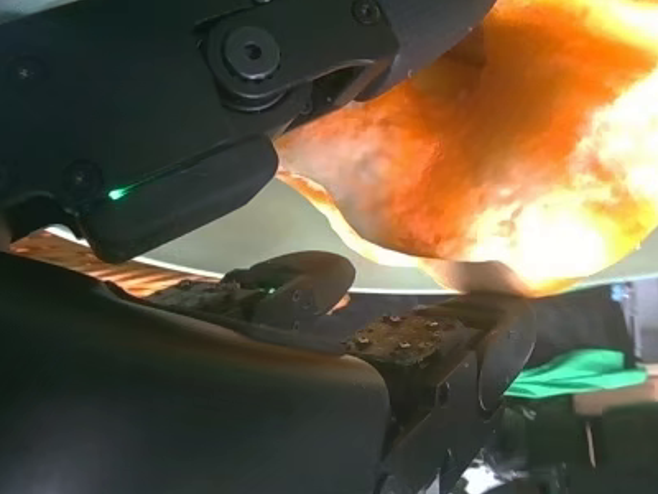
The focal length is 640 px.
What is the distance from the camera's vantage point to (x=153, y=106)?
0.242 ft

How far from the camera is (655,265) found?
182mm

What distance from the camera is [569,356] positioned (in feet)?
3.687

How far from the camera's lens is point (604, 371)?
45.50 inches

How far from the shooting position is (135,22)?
0.074 meters

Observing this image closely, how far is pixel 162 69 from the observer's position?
0.074 metres

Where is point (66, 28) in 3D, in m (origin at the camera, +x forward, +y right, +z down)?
(0.071, -0.028, -0.024)

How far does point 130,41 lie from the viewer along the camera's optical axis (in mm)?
73

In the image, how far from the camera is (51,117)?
0.070 metres

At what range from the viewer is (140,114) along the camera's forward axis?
7.3cm

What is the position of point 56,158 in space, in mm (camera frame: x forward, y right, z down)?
(70, -28, -9)

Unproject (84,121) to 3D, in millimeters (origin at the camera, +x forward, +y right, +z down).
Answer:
(71, -26, -14)
